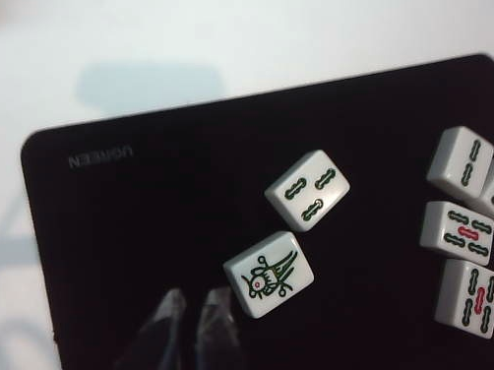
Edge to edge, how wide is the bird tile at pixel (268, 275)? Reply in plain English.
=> The span of the bird tile at pixel (268, 275) from edge to edge is 4.5 cm.
